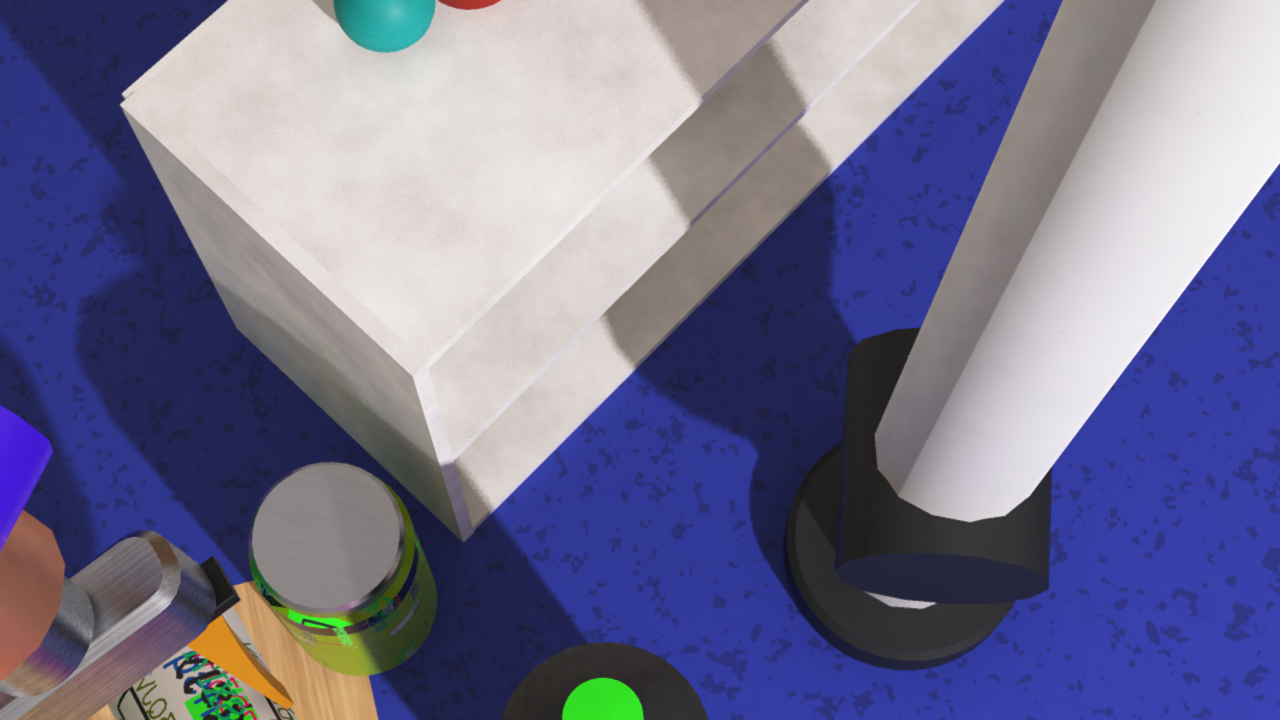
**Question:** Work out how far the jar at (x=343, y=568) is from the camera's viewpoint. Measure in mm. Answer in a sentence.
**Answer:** It's 945 millimetres away.

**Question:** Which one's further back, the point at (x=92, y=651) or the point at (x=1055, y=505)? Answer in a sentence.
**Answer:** I'd go with the point at (x=1055, y=505).

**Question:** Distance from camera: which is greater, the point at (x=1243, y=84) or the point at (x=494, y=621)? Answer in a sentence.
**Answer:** The farther one is the point at (x=494, y=621).

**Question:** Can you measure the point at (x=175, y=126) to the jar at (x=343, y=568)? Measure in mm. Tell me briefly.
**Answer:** Roughly 216 millimetres.

